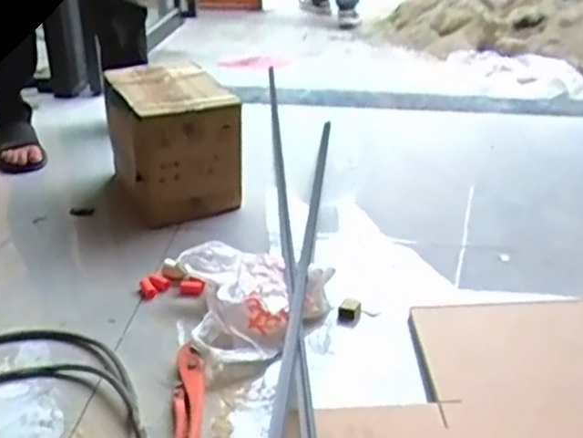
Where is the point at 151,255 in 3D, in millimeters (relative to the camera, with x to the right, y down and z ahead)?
(-258, 68, 1235)

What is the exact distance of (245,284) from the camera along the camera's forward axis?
107.4 centimetres

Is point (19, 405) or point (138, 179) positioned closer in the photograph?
point (19, 405)

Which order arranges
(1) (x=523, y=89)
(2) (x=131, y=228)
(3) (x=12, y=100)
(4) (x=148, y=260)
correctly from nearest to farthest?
(4) (x=148, y=260) < (2) (x=131, y=228) < (3) (x=12, y=100) < (1) (x=523, y=89)

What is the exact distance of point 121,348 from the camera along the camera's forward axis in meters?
0.999

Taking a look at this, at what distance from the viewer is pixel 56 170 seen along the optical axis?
6.407 ft

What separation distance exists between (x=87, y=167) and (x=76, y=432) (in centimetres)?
122.3

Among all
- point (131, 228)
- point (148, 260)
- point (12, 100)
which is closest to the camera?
point (148, 260)

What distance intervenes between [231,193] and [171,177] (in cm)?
15.2

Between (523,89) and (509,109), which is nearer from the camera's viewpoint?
(509,109)

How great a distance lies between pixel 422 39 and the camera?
2.417 meters

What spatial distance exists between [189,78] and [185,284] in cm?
43.7

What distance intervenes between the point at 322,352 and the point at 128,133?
0.544 m

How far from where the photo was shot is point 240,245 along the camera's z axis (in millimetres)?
1366

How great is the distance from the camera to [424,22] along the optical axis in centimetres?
236.6

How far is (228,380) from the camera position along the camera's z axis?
3.101 feet

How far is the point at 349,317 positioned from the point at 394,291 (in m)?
0.683

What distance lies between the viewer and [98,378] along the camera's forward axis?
929mm

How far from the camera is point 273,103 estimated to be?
72.50 inches

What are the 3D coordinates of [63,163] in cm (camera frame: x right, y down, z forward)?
(-66.8, -16.1, 195.2)

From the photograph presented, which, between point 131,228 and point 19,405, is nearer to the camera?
point 19,405

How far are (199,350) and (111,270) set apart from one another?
0.327m

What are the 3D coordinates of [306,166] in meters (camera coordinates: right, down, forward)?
(0.041, -0.144, 1.859)
